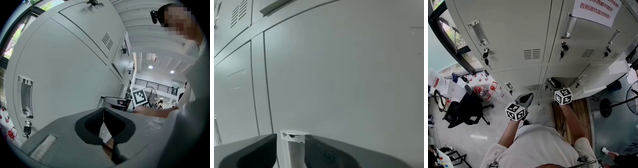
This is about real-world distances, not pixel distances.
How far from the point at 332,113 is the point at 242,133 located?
17.6 centimetres

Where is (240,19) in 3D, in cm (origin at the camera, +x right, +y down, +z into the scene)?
(-15.7, -14.6, 13.9)

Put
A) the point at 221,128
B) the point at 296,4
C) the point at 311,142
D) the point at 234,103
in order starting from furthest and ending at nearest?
the point at 221,128 → the point at 234,103 → the point at 296,4 → the point at 311,142

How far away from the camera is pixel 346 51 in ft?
0.307

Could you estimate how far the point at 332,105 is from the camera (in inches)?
3.79

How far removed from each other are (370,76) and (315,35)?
0.227 ft

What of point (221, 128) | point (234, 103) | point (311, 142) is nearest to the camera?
point (311, 142)

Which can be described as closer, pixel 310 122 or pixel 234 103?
pixel 310 122

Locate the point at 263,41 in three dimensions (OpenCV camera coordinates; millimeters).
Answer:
(-78, -65, 119)

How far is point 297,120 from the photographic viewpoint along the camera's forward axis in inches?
4.12

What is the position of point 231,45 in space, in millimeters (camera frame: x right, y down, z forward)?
(-182, -89, 145)

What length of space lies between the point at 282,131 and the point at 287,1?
7.19 inches

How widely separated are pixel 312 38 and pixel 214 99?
31.2 cm

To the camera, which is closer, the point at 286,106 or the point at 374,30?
the point at 374,30

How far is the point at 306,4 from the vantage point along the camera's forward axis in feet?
0.339

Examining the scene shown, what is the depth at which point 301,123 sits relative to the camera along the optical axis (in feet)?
0.340

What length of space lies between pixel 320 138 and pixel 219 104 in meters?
0.267

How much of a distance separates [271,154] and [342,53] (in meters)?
0.123

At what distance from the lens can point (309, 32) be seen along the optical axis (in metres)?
0.103

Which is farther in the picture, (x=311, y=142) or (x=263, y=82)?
(x=263, y=82)

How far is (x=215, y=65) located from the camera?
0.552 feet

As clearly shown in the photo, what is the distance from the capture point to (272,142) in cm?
7.9

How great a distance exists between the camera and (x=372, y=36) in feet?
0.287
